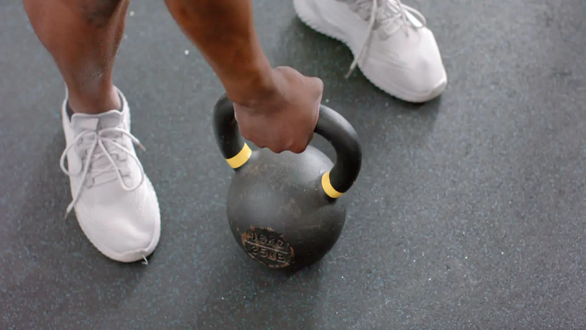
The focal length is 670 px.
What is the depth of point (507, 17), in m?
1.189
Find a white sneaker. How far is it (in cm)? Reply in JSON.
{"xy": [110, 185], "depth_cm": 97.2}
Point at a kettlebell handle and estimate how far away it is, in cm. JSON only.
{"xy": [322, 128], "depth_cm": 74.7}
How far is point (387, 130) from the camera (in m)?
1.072
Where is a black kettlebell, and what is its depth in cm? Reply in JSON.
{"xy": [287, 191], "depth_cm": 84.9}
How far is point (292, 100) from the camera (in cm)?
68.2
